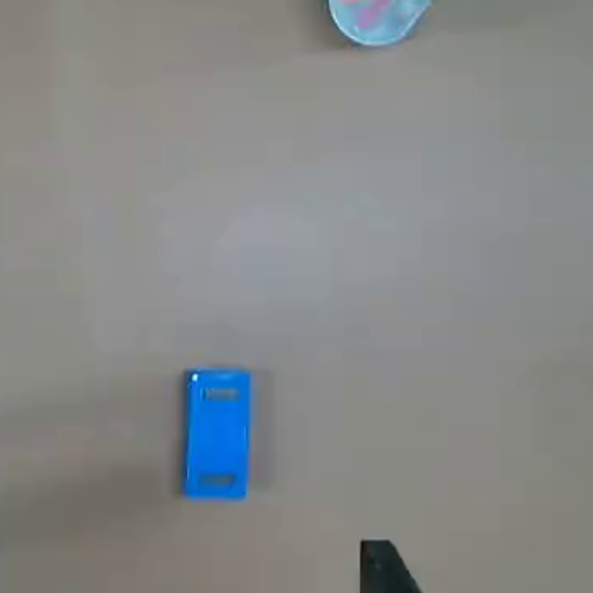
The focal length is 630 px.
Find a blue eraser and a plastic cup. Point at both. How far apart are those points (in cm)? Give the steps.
Blue eraser: at (219, 391), depth ≈ 53.1 cm
Plastic cup: at (373, 12), depth ≈ 51.4 cm
Difference in the image plane ≈ 33.8 cm
Depth difference = 53.1 - 51.4 = 1.7 cm
Distance = sqrt(difference in the image plane^2 + depth difference^2) = sqrt(33.8^2 + 1.7^2) = 33.8 cm
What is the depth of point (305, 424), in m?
0.566
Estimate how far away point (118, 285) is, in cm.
55.7
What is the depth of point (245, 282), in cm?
56.0
